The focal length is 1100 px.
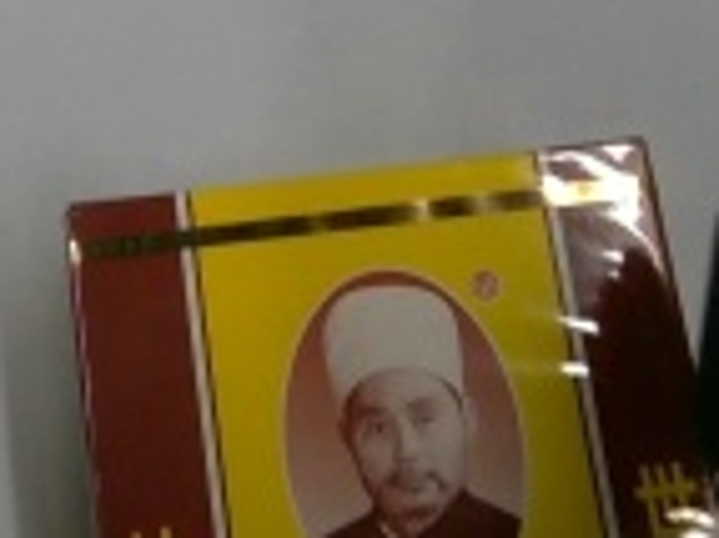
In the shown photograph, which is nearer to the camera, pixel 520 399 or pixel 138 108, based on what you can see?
pixel 520 399

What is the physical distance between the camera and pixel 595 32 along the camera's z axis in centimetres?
14.1

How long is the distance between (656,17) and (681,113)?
13mm

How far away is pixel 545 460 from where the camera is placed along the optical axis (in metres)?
0.108

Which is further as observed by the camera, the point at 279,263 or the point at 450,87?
the point at 450,87

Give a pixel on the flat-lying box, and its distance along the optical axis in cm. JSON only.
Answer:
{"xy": [414, 500], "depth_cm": 10.5}

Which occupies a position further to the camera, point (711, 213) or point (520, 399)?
point (711, 213)

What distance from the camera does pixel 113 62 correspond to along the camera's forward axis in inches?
5.18

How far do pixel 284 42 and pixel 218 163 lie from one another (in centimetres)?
1.8

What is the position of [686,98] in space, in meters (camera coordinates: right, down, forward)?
(0.041, -0.022, 0.141)

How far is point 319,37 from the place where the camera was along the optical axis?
0.136 metres

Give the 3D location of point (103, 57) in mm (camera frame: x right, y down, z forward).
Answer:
(-32, -26, 131)

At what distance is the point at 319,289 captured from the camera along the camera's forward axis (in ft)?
0.351

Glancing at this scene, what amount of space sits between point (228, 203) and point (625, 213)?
4.0cm

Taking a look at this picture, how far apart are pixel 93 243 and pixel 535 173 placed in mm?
45

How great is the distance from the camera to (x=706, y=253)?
13.9 centimetres

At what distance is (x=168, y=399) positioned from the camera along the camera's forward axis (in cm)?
10.4

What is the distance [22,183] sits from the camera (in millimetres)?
128
